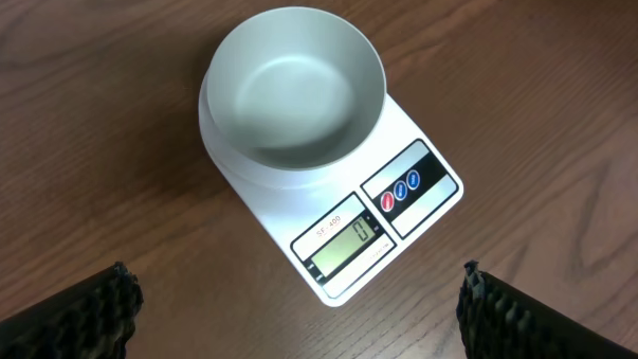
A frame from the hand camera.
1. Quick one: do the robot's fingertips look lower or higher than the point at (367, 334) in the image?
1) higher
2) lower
1)
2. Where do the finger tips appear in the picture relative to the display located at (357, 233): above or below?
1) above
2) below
2)
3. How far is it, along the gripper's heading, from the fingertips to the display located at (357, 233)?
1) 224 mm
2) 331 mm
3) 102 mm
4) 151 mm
4)
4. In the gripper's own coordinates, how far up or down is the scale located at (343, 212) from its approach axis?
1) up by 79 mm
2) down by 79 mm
2)
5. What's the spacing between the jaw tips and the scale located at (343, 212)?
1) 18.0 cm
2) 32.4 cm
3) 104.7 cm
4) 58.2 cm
1)
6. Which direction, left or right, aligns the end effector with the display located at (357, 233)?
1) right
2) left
1)
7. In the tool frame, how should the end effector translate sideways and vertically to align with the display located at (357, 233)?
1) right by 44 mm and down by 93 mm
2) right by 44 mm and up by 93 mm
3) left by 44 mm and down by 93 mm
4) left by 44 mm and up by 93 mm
1)
